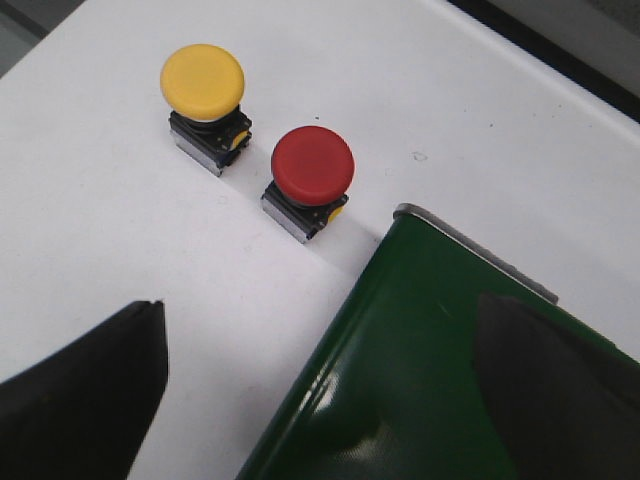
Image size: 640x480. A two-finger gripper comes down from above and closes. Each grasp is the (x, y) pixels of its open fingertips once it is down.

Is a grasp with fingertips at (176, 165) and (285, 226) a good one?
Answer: No

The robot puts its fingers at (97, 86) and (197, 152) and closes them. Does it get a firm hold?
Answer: No

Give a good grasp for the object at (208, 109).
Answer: [[148, 118], [266, 104]]

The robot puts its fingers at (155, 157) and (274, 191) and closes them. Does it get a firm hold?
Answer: No

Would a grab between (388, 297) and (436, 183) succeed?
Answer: No

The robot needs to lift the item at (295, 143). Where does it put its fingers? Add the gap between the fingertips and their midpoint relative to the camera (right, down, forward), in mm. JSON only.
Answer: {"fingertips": [[249, 169], [363, 202]], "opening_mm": 61, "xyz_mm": [-7, -16, 252]}

